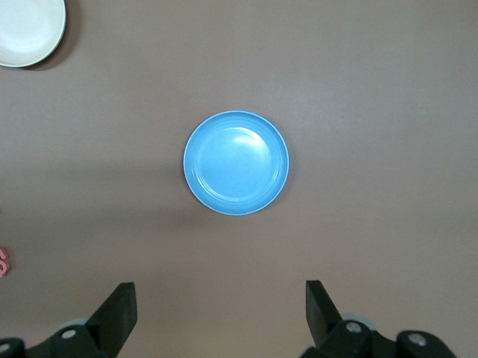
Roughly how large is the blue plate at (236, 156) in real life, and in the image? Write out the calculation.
True span ≈ 19.8 cm
Opposite edges: (236, 110), (236, 215)
Span in the image = 215 - 110 = 105 px
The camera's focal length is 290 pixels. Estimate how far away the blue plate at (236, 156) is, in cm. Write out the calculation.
Distance = focal length * true span / span in the image = 290 * 19.8 / 105 = 54.7 cm
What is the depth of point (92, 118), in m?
0.558
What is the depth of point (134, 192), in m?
0.579
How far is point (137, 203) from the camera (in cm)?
58.3
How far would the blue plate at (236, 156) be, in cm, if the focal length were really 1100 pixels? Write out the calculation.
Distance = focal length * true span / span in the image = 1100 * 19.8 / 105 = 207.4 cm
